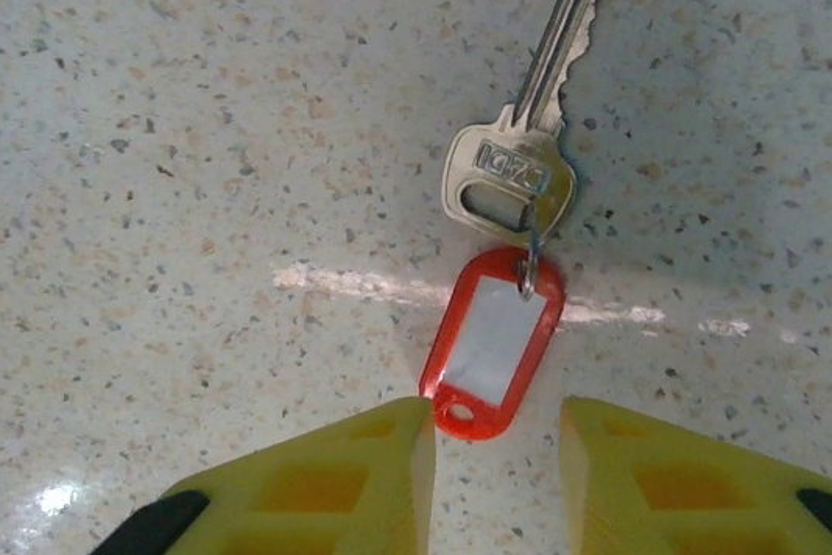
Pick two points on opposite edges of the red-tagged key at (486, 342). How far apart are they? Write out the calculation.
Actual size ≈ 2.1 cm
Edge pixels: (442, 321), (536, 365)
Apparent size = √((536 − 442)² + (365 − 321)²) = 104 px
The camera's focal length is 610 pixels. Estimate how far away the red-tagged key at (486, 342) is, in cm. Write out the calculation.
Distance = focal length × actual size ÷ apparent size = 610 × 2.1 ÷ 104 = 12.3 cm
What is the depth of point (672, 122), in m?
0.108
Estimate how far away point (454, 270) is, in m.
0.126
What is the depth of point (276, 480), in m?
0.069
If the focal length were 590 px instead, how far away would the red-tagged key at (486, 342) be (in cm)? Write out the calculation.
Distance = focal length × actual size ÷ apparent size = 590 × 2.1 ÷ 104 = 11.9 cm
